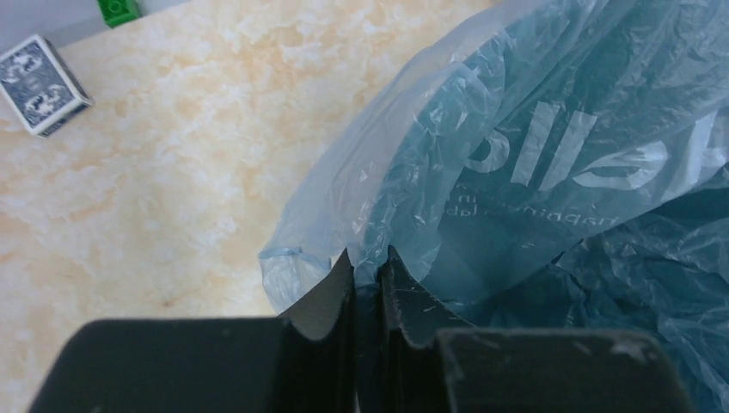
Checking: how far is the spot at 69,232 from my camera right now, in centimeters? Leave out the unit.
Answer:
39.6
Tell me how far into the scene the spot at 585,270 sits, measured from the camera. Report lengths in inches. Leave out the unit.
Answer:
10.3
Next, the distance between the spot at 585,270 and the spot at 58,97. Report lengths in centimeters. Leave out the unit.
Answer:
52.4
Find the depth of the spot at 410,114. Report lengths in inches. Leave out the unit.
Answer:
5.1
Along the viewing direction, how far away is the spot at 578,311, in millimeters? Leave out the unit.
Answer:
259
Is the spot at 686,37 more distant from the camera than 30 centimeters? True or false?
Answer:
false
